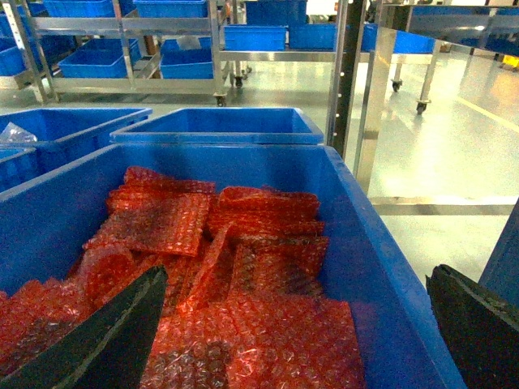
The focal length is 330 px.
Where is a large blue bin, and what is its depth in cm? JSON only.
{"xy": [285, 125], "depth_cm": 95.3}
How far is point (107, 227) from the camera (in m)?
0.408
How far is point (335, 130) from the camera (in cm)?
79.5
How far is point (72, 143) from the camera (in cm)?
56.9
